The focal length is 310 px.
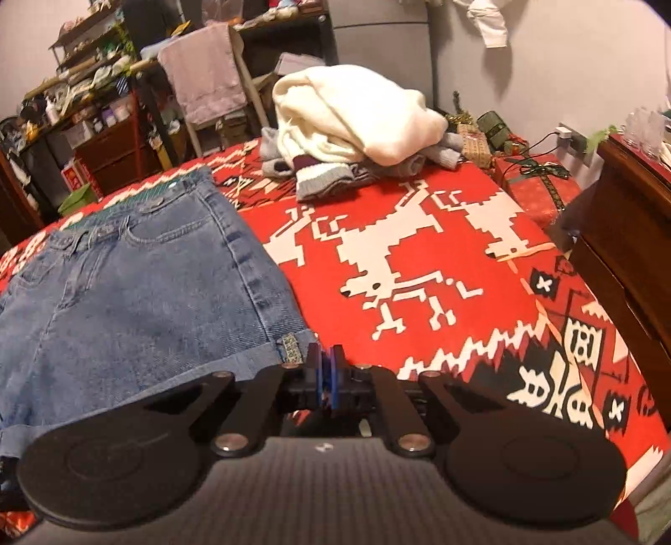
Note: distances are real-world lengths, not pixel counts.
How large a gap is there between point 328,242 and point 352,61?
4.784 feet

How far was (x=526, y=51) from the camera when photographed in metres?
0.755

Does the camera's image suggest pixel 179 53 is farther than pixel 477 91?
No

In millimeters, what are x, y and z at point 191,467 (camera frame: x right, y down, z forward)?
(-25, 36, 46)

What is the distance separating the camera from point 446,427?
0.063 m

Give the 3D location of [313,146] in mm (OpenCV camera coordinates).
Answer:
(-9, -123, 282)

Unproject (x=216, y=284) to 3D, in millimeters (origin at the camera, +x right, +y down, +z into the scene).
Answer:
(-81, 6, 228)

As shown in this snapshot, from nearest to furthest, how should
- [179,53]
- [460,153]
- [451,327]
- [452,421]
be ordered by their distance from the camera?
[452,421] → [451,327] → [460,153] → [179,53]

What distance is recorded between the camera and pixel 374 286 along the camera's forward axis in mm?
213

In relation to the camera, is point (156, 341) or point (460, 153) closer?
point (156, 341)

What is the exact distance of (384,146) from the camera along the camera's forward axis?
252 mm

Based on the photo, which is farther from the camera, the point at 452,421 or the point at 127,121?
the point at 127,121

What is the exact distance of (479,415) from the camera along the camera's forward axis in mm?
62

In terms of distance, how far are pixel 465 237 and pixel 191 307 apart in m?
0.217

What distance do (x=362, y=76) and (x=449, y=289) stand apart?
218 millimetres

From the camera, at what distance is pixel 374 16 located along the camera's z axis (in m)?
1.110

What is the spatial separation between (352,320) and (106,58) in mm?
2186

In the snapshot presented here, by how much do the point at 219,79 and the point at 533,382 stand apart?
49.42 inches

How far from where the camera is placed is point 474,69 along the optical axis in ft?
3.649

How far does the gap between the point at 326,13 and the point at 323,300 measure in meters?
1.546

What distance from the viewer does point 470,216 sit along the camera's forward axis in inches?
9.58

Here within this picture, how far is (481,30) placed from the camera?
784 millimetres

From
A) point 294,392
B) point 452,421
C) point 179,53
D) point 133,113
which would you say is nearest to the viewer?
point 452,421
